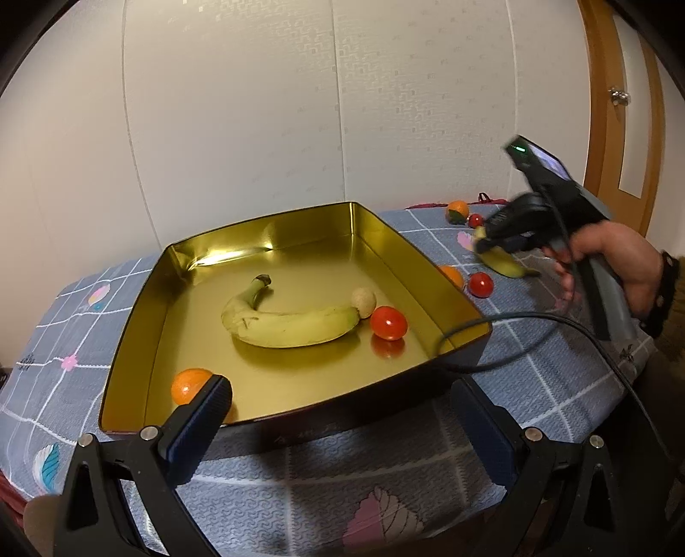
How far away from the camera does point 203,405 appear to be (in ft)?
0.265

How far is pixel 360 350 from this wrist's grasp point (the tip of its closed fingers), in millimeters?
89

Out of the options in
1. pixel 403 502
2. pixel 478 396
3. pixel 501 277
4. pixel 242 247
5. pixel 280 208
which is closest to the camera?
pixel 478 396

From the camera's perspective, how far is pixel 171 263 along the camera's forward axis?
0.305 m

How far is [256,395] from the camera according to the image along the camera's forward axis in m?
0.186

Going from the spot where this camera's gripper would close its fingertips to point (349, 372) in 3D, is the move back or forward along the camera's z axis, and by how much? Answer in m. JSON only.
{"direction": "forward", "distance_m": 0.070}

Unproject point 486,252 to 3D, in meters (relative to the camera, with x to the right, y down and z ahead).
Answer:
(0.187, -0.059, 0.294)

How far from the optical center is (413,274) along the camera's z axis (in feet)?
0.831

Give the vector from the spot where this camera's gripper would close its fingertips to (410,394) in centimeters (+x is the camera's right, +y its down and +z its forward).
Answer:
(4.5, 2.5, 2.3)

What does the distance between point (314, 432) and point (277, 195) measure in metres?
0.417

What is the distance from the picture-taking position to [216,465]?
0.140 m

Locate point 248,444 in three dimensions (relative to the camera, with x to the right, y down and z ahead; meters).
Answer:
(-0.055, 0.087, 0.134)

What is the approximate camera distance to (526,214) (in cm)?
18.1

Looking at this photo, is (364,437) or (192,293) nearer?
(364,437)

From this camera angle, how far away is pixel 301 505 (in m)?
0.121

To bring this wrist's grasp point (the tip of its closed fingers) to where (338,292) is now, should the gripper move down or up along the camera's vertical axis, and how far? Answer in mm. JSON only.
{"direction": "up", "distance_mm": 41}

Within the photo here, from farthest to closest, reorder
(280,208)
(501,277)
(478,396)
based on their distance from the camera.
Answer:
1. (280,208)
2. (501,277)
3. (478,396)

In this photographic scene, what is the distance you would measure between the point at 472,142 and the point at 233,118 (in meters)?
0.461

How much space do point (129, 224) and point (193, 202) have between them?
0.165 m

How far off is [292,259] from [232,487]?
27.4 cm

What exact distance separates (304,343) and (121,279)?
15.76 inches

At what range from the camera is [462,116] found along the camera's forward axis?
0.388m

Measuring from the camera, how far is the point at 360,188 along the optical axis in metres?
0.465

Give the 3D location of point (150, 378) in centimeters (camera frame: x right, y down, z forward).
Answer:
(-17.9, 7.5, 19.4)

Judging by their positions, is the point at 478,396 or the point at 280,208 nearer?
the point at 478,396

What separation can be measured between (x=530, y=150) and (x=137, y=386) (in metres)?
0.417

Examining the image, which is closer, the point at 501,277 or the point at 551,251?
the point at 551,251
